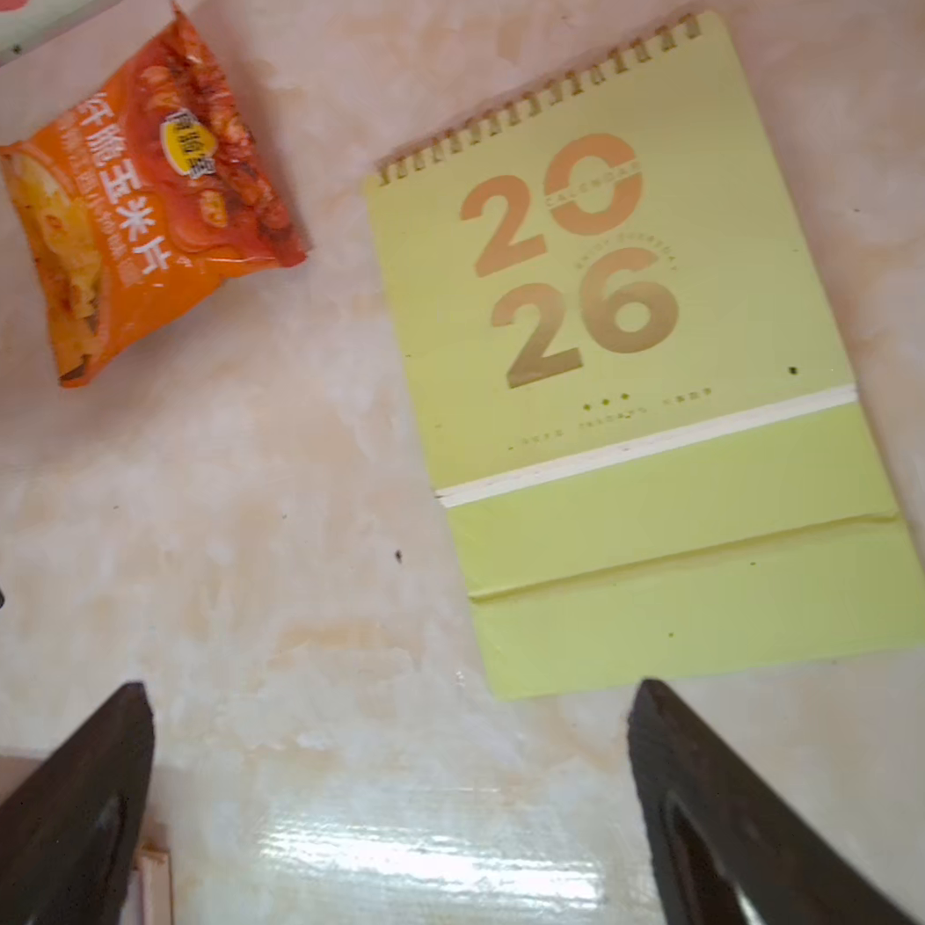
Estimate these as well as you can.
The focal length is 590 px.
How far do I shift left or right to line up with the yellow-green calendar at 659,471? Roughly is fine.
Right: 10 cm.
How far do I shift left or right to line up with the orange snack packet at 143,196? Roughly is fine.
Left: 11 cm.
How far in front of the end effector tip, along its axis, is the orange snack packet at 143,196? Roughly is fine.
Around 22 cm.
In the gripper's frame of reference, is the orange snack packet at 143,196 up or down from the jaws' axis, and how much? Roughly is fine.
Up: 4 cm.
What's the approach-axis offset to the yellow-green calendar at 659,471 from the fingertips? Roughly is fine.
Around 12 cm.
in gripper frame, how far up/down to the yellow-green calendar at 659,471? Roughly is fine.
Down: 4 cm.
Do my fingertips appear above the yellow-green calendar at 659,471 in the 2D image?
No.
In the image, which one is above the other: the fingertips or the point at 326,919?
The fingertips.
